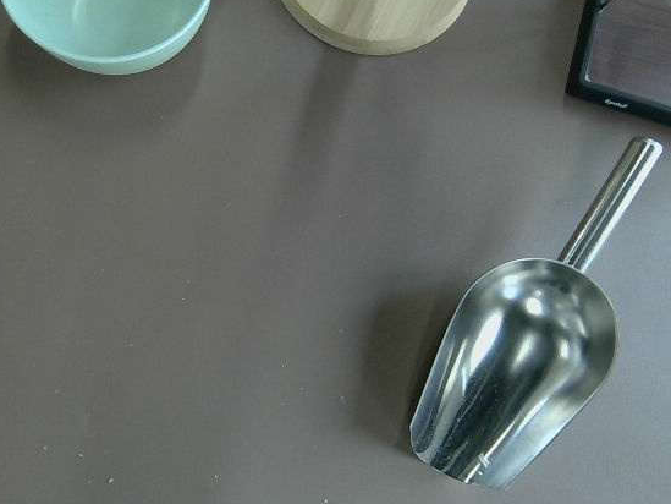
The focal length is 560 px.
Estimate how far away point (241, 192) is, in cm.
38.4
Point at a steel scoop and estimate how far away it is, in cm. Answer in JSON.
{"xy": [528, 348], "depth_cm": 35.6}
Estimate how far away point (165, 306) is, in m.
0.37
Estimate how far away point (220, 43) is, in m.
0.40
